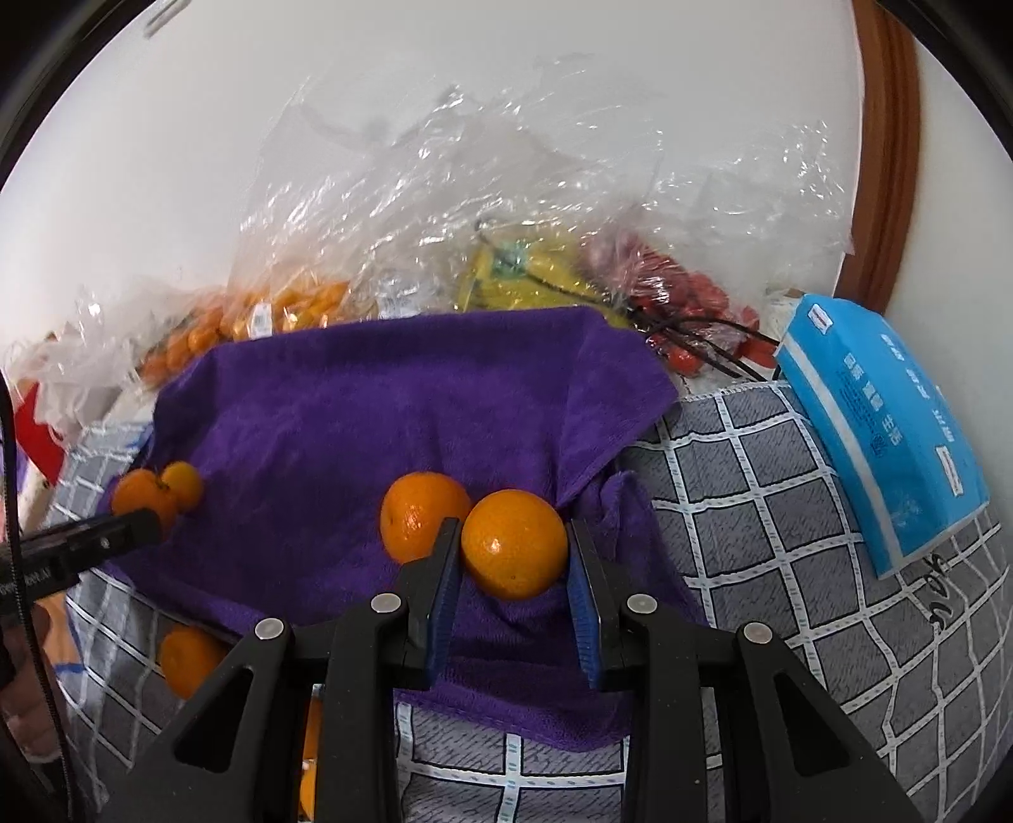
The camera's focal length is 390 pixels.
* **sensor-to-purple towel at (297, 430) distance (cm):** 23
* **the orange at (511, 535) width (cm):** 3
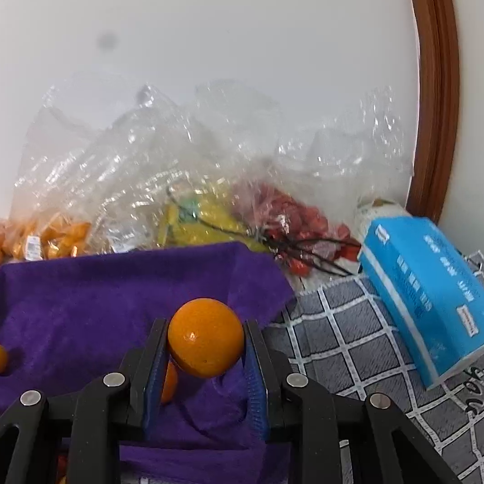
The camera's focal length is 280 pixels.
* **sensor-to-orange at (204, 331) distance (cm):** 10
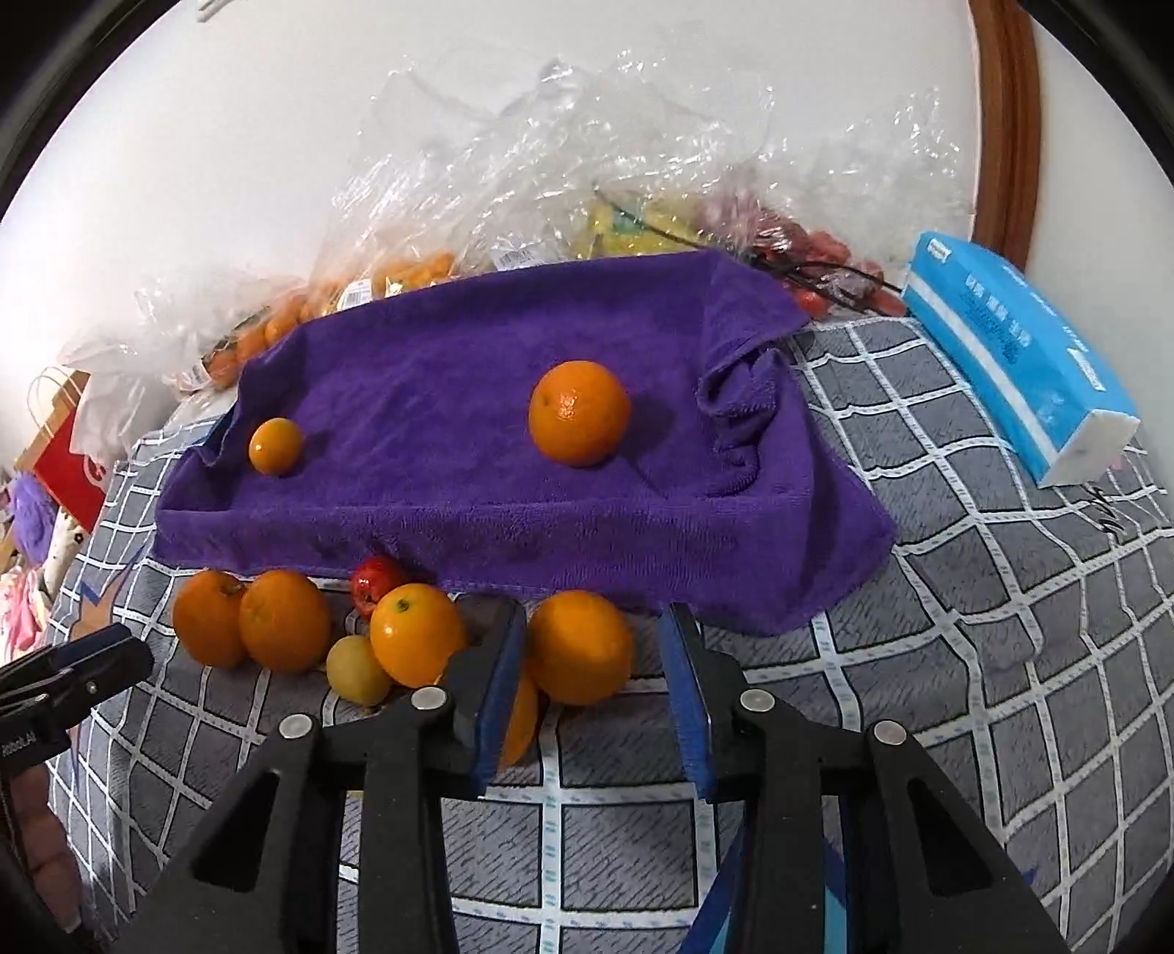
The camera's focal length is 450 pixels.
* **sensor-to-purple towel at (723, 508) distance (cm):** 12
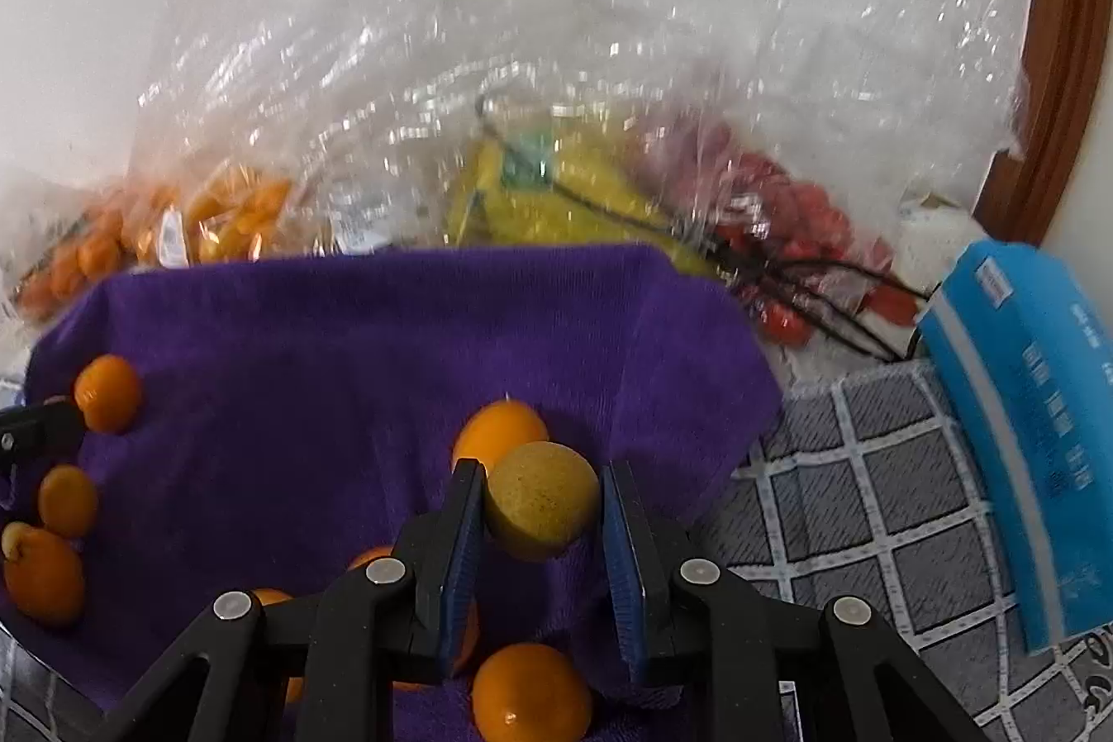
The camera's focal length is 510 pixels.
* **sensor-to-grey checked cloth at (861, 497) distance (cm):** 15
